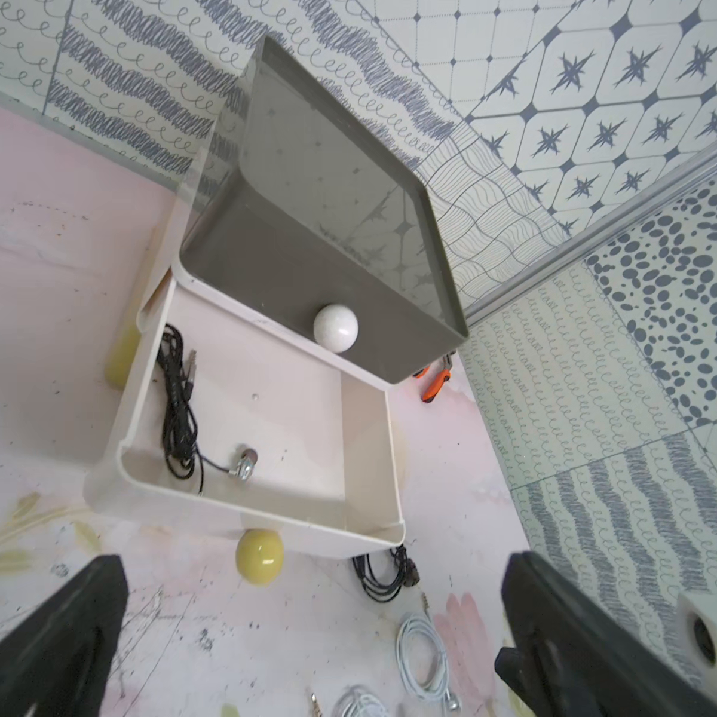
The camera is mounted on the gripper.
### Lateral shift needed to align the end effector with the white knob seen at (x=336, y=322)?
right by 1.3 cm

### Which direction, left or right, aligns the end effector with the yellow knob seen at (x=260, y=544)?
left

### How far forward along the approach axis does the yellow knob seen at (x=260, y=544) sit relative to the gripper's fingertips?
9.6 cm

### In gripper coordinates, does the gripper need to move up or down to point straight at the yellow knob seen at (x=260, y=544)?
down

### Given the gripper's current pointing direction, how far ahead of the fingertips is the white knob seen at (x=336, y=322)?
16.7 cm

